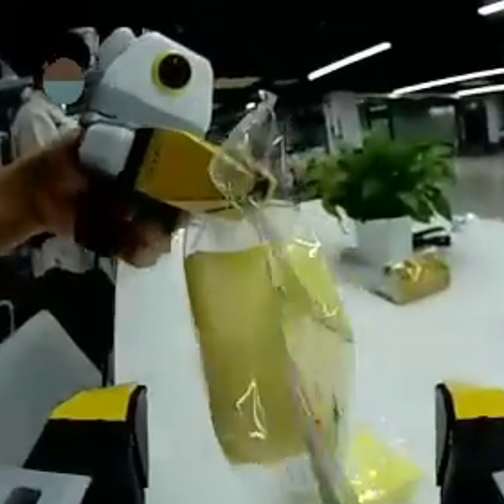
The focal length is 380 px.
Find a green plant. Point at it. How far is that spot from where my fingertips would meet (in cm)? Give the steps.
Where the fingertips would meet: pixel (321, 379), depth ≈ 12.8 cm
Green plant: pixel (387, 179), depth ≈ 82.6 cm
Forward = object depth - fingertip depth = 82.6 - 12.8 = 69.8 cm
Right of the fingertips ≈ 20.7 cm
Down from the fingertips ≈ -15.6 cm
Total distance = √(forward² + right² + down²) = √(69.8² + 20.7² + (-15.6)²) = 74.5 cm
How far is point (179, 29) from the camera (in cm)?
388.0
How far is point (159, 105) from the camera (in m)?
0.206
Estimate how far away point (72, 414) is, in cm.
8.1
